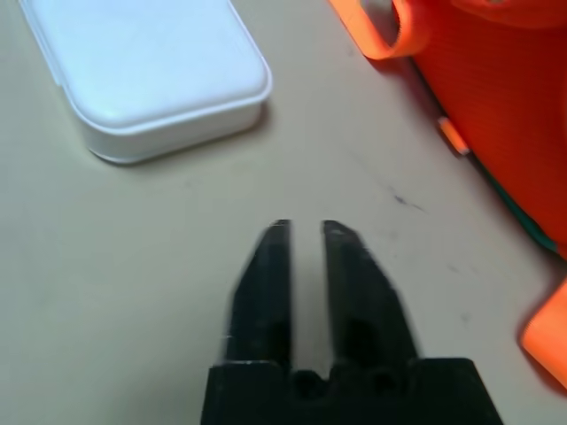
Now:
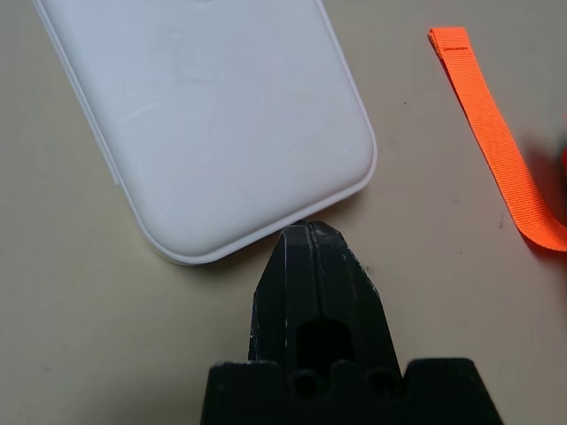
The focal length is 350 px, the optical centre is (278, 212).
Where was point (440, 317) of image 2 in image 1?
[316, 113]
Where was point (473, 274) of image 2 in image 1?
[336, 87]
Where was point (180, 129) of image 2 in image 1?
out of view
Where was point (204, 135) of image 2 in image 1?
out of view
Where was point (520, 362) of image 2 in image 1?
[376, 138]
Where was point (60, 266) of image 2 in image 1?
[21, 81]
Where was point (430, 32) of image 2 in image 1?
out of view
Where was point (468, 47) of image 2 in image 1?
out of view
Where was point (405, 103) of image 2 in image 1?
out of view
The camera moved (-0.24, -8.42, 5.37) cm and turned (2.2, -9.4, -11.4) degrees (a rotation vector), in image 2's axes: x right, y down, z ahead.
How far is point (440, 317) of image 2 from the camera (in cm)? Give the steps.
Match in image 1: (316, 113)
Lens distortion: small
With the camera's turn undone = (316, 113) rotated by (-2.2, 9.4, 11.4) degrees = (393, 139)
Shift in y = 139 - 317 = -178 px
Pixels from centre = 139 - 212 = -73 px
Depth = (focal length * move down - pixels from centre * move ahead) / shift = (350 * (-8.42) - (-73) * 5.37) / (-178) = (-2947 - (-392.01)) / (-178) = -2554.99 / (-178) = 14.4 cm
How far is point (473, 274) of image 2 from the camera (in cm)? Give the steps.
Match in image 1: (336, 87)
Lens distortion: small
With the camera's turn undone = (336, 87) rotated by (-2.2, 9.4, 11.4) degrees = (419, 117)
Shift in y = 117 - 274 = -157 px
Pixels from centre = 117 - 212 = -95 px
Depth = (focal length * move down - pixels from centre * move ahead) / shift = (350 * (-8.42) - (-95) * 5.37) / (-157) = (-2947 - (-510.15)) / (-157) = -2436.85 / (-157) = 15.5 cm
